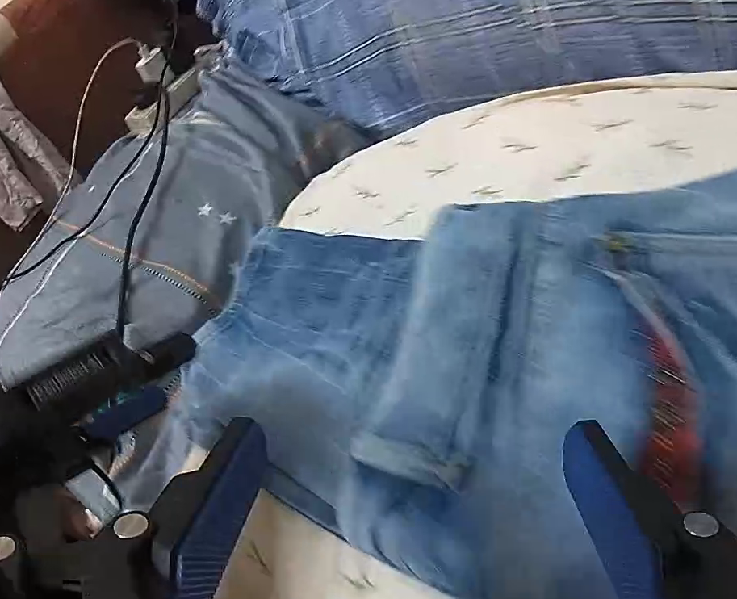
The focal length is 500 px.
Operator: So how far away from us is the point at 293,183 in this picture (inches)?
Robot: about 20.5 inches
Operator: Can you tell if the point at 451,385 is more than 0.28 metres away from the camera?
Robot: no
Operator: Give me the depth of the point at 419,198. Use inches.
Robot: about 15.5 inches
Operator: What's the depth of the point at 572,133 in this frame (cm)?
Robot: about 33.3 centimetres
